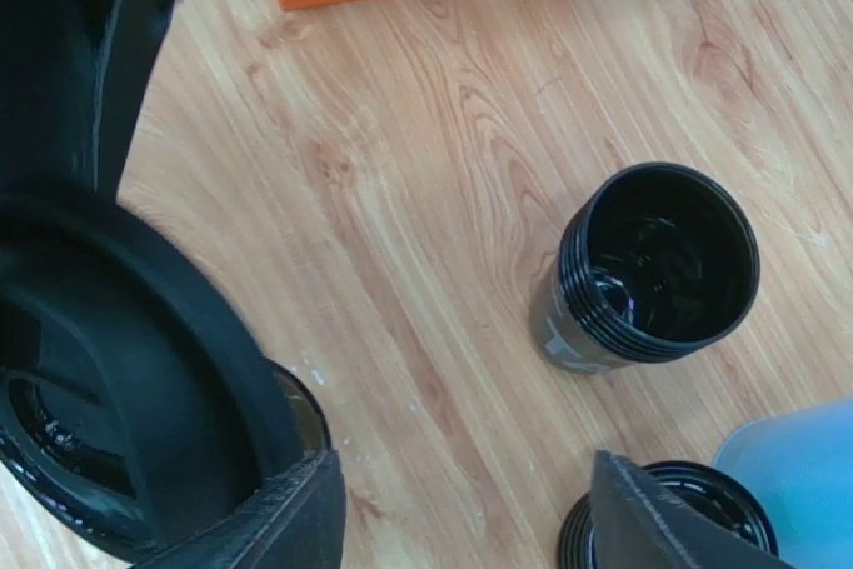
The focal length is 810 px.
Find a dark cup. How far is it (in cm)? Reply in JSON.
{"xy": [648, 289], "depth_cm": 44.0}
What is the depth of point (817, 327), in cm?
52.3
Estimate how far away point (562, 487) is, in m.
0.46
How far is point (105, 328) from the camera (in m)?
0.14
